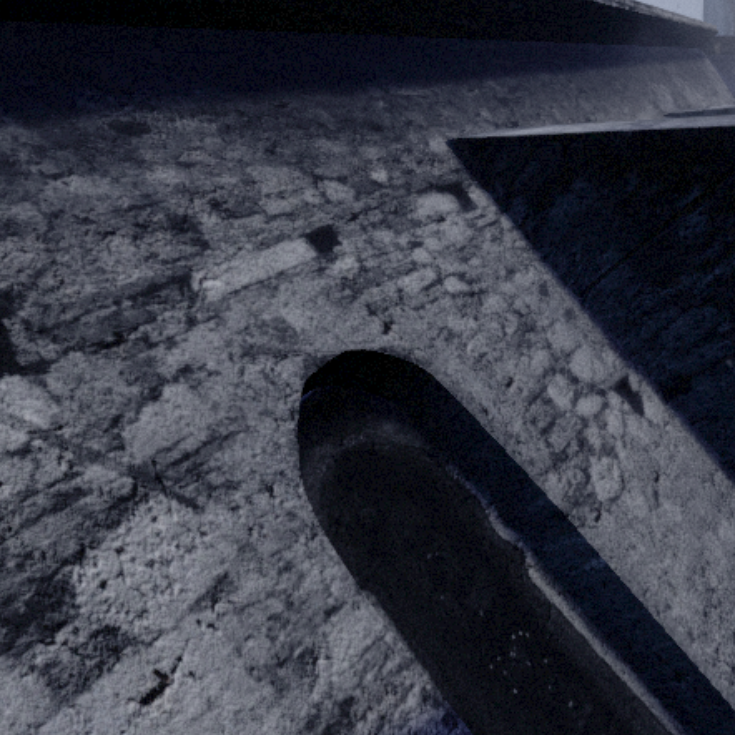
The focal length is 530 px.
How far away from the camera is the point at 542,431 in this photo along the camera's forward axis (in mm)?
2406

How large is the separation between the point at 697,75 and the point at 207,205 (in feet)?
30.1

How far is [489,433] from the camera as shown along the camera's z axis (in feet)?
7.40

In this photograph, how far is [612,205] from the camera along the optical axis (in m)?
2.78

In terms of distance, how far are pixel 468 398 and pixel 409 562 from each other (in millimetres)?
734

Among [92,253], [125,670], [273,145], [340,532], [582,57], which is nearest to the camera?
[125,670]

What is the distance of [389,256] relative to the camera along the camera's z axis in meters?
2.55

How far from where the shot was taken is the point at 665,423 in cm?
288

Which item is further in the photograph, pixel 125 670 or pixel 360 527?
pixel 360 527

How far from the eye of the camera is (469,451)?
239 centimetres

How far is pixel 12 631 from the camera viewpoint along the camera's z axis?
4.32ft

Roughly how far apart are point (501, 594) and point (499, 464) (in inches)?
22.3

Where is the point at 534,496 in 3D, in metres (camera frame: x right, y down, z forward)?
(0.74, 0.57, 2.27)

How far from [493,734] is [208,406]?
161 cm

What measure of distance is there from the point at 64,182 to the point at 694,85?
8.89 metres

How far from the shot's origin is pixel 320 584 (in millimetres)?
1645

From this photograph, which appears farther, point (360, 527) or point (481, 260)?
point (481, 260)

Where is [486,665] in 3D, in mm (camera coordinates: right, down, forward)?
(483, 1201, 2067)

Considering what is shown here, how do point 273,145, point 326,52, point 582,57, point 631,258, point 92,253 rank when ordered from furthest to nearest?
1. point 582,57
2. point 326,52
3. point 631,258
4. point 273,145
5. point 92,253

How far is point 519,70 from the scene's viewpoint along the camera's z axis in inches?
178

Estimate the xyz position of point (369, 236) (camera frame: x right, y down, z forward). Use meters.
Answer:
(0.02, -0.62, 2.56)

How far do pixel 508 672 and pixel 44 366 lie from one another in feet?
6.54

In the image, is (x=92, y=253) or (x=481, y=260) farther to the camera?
(x=481, y=260)
